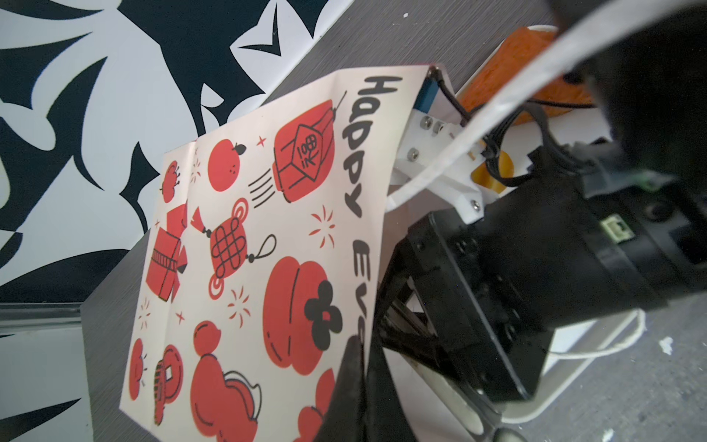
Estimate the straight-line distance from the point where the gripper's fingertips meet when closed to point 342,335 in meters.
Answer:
0.009

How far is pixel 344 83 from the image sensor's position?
12.9 centimetres

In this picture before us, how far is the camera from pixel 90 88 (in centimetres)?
31.3

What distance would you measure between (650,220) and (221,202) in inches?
8.95

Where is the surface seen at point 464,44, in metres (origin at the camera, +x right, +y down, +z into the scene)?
(0.126, -0.192, 0.304)

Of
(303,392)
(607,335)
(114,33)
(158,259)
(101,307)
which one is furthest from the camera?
(101,307)

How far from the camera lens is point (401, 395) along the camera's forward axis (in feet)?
0.75

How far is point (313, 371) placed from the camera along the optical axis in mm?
102

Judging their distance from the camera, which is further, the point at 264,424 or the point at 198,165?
the point at 198,165

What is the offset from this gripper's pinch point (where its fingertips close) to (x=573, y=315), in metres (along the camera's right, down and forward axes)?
(0.081, -0.013, 0.000)

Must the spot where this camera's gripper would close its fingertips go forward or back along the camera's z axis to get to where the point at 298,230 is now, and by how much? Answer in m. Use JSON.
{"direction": "forward", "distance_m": 0.044}

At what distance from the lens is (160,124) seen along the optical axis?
0.38 meters

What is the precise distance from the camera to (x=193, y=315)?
0.18 meters

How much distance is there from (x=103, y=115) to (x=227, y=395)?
1.332 ft

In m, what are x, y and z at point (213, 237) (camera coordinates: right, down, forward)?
(-0.112, 0.019, 0.185)

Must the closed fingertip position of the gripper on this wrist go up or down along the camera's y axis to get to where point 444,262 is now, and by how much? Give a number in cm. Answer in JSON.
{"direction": "up", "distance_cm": 3.1}

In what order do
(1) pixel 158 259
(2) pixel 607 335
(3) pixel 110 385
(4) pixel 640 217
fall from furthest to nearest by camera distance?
(3) pixel 110 385
(1) pixel 158 259
(2) pixel 607 335
(4) pixel 640 217

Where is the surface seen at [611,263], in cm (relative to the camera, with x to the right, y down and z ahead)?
(8.2, 1.6, 8.1)

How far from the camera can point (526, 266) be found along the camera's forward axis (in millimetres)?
98

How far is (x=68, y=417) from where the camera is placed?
0.40 meters

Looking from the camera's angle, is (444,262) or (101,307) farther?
(101,307)

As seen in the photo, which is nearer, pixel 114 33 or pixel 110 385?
pixel 114 33

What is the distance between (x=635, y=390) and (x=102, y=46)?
60.8cm

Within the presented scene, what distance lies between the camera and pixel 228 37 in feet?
1.19

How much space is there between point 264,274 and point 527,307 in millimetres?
134

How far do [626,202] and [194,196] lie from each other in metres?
0.26

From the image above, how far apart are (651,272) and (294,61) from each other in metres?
0.49
